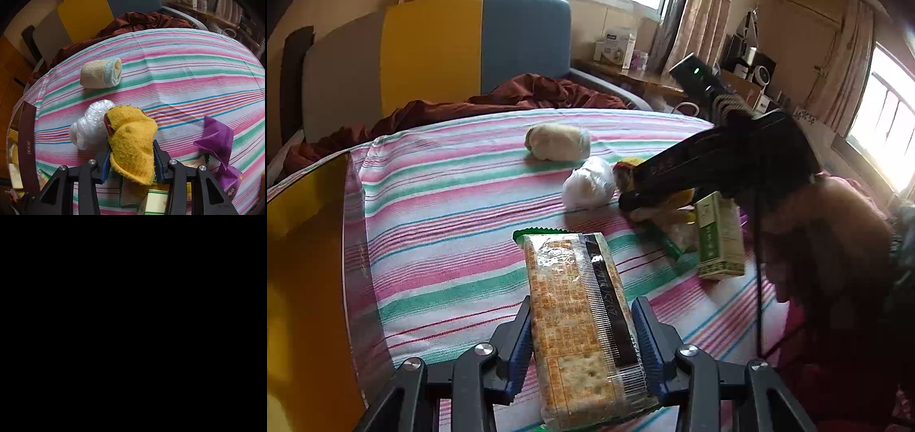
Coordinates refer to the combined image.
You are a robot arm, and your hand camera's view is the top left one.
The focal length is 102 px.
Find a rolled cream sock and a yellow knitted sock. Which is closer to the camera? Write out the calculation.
Rolled cream sock: at (101, 75), depth ≈ 13.5 cm
Yellow knitted sock: at (130, 132), depth ≈ 8.4 cm
Compare the depths: 8.4 < 13.5
Answer: yellow knitted sock
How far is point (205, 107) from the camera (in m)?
0.119
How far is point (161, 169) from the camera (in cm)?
7.0
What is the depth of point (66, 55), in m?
0.262
